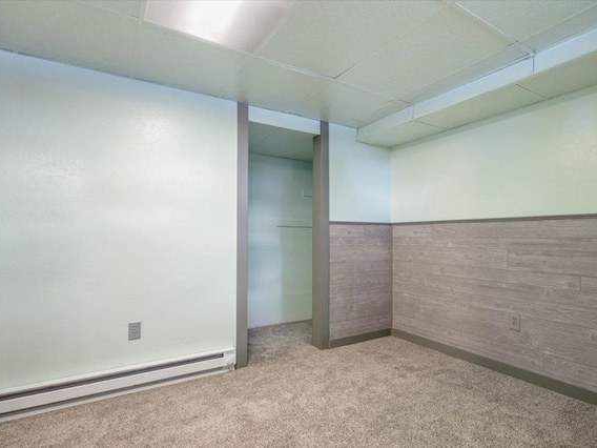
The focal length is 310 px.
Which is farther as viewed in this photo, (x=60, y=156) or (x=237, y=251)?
(x=237, y=251)

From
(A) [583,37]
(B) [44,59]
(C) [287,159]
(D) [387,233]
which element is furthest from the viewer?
(C) [287,159]

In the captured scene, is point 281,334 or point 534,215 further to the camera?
point 281,334

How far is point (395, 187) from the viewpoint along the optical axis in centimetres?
360

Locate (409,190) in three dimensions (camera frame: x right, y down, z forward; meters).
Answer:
(1.24, -0.37, 3.43)

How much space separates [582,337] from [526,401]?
1.93ft

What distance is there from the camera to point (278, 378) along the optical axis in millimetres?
2506

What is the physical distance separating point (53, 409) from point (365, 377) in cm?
215

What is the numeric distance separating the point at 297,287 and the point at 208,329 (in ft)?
6.02

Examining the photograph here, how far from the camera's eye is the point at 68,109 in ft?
7.37

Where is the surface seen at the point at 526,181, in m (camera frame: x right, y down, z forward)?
(1.82, -0.34, 2.42)

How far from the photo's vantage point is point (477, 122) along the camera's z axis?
278cm

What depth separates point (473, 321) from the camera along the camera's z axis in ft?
8.97

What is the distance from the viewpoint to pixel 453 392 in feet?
7.22

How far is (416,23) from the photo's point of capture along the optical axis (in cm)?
172

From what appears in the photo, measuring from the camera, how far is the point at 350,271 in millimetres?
3358

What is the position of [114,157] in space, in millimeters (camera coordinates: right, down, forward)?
(-1347, -490, 2363)

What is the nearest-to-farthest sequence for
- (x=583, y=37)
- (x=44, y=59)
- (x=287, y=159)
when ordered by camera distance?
1. (x=583, y=37)
2. (x=44, y=59)
3. (x=287, y=159)

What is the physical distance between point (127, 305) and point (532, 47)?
325cm

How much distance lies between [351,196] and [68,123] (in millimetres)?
2503

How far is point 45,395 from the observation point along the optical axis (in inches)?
80.9

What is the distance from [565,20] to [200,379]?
3349 mm
